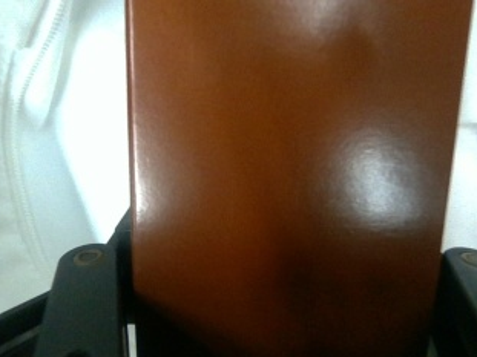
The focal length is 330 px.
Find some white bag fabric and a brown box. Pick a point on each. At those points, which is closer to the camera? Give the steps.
White bag fabric: at (17, 138), depth ≈ 13.5 cm
Brown box: at (296, 176), depth ≈ 6.7 cm
Depths: 6.7 < 13.5
Closer: brown box
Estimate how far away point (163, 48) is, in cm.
6.4
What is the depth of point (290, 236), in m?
0.068
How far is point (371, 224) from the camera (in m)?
0.067
